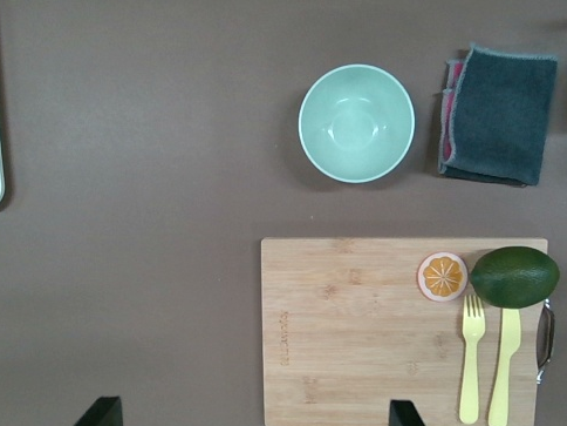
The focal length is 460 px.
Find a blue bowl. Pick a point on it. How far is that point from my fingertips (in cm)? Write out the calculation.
Where the fingertips would meet: pixel (260, 411), depth ≈ 16.4 cm
Blue bowl: pixel (355, 123), depth ≈ 51.2 cm
Forward = object depth − fingertip depth = 51.2 − 16.4 = 34.8 cm
Right of the fingertips ≈ 8.5 cm
Down from the fingertips ≈ -19.8 cm
Total distance = √(forward² + right² + down²) = √(34.8² + 8.5² + (-19.8)²) = 40.9 cm
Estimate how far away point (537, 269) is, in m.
0.47
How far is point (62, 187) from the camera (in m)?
0.56
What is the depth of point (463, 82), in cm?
49.6
